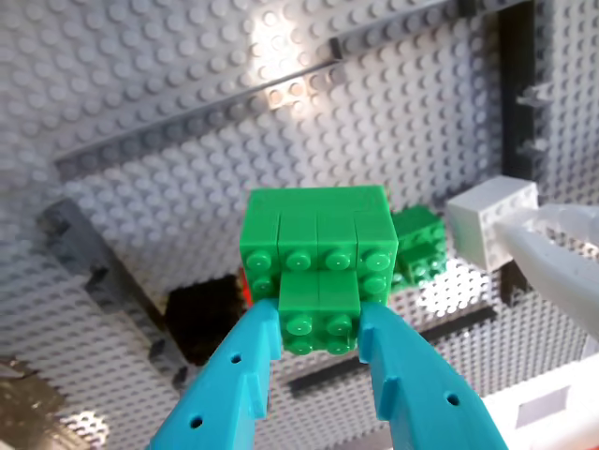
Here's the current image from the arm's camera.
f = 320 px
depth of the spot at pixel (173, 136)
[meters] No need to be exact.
I'd estimate 0.11 meters.
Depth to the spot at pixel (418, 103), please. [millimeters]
I'd say 133 millimeters.
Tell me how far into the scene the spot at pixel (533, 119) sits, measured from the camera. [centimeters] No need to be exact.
About 13 centimeters.
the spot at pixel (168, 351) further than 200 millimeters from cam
no
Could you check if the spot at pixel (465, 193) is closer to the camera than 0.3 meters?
yes
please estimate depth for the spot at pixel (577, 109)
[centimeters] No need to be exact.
The camera is 15 centimeters from the spot at pixel (577, 109).
